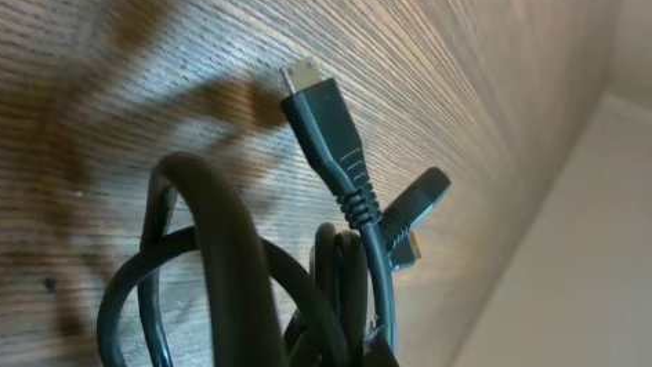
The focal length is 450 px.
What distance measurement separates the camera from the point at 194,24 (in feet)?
0.379

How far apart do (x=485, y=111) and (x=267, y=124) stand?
22.1 centimetres

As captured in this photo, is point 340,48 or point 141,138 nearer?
point 141,138

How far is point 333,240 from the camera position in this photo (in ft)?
0.402

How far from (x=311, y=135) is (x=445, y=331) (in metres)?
0.588

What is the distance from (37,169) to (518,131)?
41.2 cm

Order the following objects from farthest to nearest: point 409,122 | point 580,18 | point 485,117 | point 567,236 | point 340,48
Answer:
point 567,236
point 580,18
point 485,117
point 409,122
point 340,48

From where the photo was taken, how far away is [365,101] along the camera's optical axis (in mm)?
193

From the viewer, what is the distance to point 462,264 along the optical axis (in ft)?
1.655

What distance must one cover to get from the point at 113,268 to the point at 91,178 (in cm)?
3.1

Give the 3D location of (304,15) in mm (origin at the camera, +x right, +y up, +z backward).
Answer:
(-7, 53, -143)

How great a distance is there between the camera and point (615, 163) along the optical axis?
0.793 meters

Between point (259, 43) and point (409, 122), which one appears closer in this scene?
point (259, 43)

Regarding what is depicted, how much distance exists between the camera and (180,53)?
0.116 metres

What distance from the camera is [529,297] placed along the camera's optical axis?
2.647 feet

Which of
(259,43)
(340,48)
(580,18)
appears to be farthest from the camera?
(580,18)

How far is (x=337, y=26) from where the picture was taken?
0.518ft

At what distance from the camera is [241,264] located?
6.2 cm

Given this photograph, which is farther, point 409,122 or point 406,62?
point 409,122

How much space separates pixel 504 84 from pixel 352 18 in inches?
8.28

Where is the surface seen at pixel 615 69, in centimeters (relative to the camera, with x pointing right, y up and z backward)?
(47.4, 18.7, -71.4)

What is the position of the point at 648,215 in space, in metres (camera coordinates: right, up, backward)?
(0.563, -0.056, -0.751)

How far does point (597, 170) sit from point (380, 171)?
0.739m
